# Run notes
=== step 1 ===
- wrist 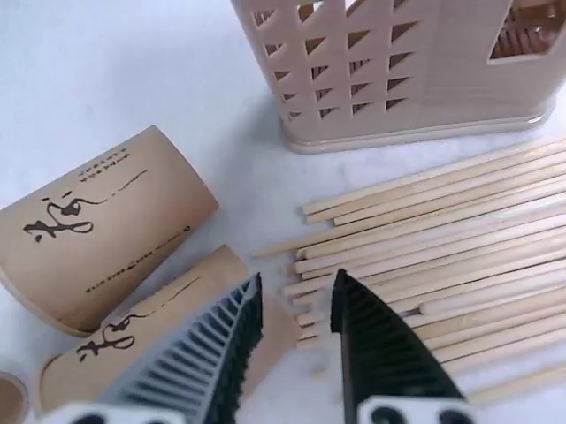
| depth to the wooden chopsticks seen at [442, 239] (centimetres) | 19.2 |
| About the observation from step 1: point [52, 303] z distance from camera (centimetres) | 16.0 |
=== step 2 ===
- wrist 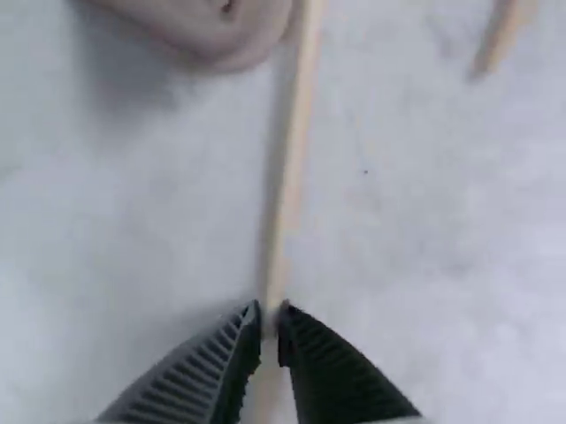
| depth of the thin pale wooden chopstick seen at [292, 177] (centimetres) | 11.7 |
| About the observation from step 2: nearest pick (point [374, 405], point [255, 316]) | point [374, 405] |
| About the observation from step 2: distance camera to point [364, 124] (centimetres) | 11.1 |
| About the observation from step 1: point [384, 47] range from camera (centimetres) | 15.0 |
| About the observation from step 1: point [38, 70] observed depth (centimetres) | 28.5 |
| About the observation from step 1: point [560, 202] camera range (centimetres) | 18.7 |
